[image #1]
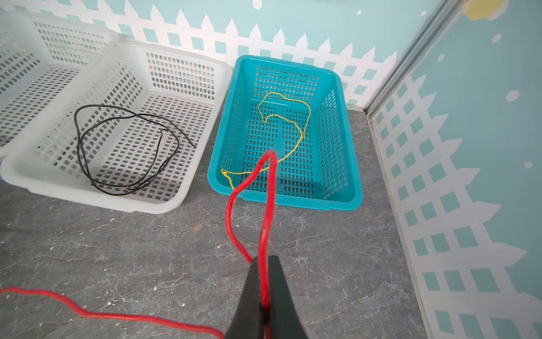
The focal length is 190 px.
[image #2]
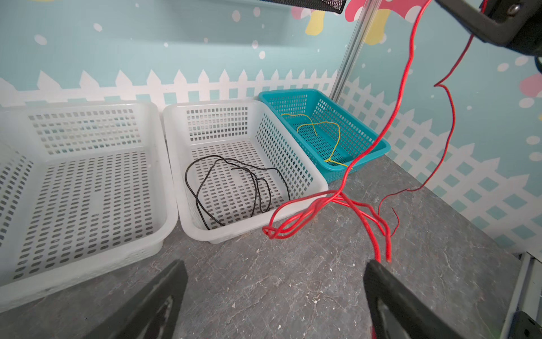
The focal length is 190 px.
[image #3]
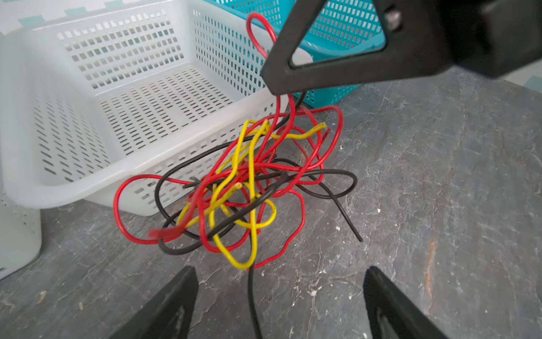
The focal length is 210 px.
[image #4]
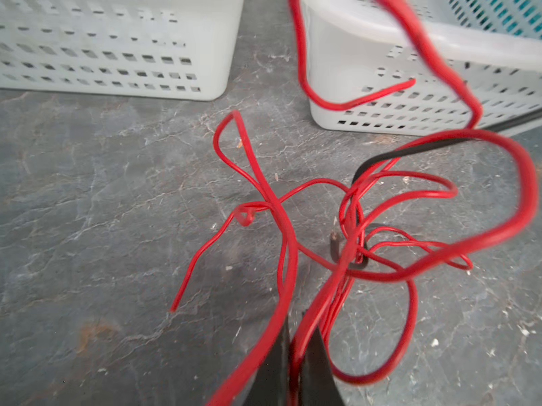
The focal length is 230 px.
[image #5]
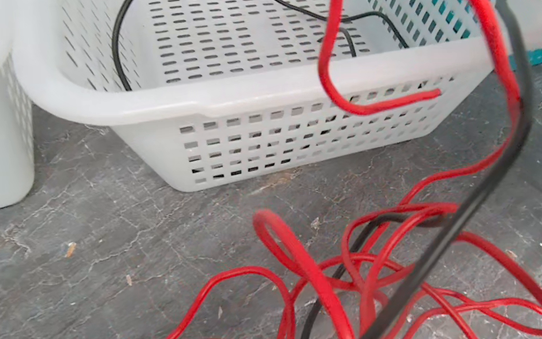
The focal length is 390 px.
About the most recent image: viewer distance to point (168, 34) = 34.6 centimeters
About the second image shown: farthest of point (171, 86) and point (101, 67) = Point (171, 86)
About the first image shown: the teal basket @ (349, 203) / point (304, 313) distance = 19.3 centimeters
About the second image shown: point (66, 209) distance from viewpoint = 33.5 centimeters
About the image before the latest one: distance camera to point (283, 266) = 14.9 centimeters
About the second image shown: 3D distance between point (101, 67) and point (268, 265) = 50.9 centimeters
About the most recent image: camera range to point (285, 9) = 37.5 centimeters
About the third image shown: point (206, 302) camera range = 18.6 centimeters
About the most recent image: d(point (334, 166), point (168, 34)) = 17.8 centimeters
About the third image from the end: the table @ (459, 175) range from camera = 25.4 centimeters
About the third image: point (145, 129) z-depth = 31.4 centimeters
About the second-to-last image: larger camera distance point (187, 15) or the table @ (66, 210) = The table @ (66, 210)
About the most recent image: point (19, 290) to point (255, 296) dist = 12.2 centimeters
